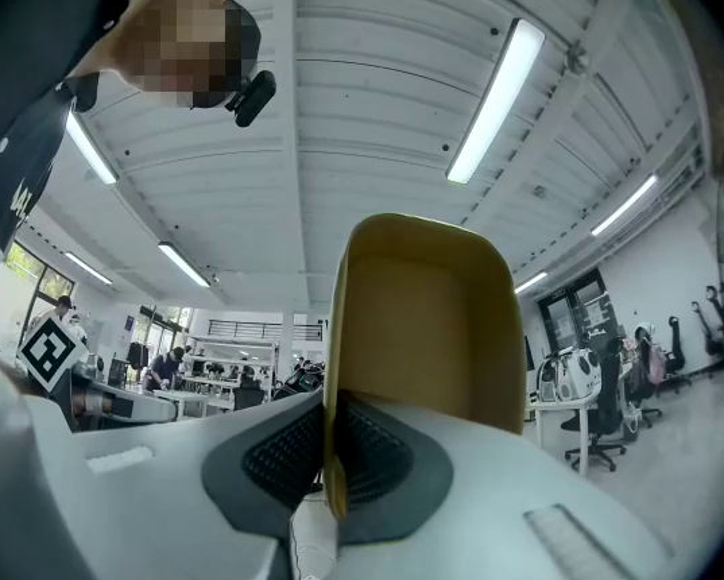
What's the straight distance from the surface at column 182, row 256 over to the surface at column 242, row 215?
A) 1.01 meters
B) 4.44 meters
C) 1.66 meters
D) 2.71 meters
A

How far away does the surface at column 233, row 208 sit from the point where this was shot?
A) 2.83 meters
B) 1.91 meters
C) 1.29 meters
D) 0.87 meters
B

Seen from the camera, which is farther off, the surface at column 184, row 302 or the surface at column 353, row 165?
A) the surface at column 184, row 302
B) the surface at column 353, row 165
A

What's the distance to the surface at column 169, row 394 from the camera position?
A) 1.00 meters
B) 2.05 meters
C) 4.17 meters
D) 8.52 meters
B

If you measured straight from the surface at column 169, row 394 to the surface at column 233, row 208 with a ruler, what would you get?
A) 2.89 meters
B) 6.27 meters
C) 4.25 meters
D) 9.23 meters
A

From this vantage point, how far off is the surface at column 182, row 256?
A) 0.96 meters
B) 2.01 meters
C) 4.23 meters
B

In this picture, how far from the camera is the surface at column 450, row 216?
A) 2.29 meters
B) 3.71 meters
A

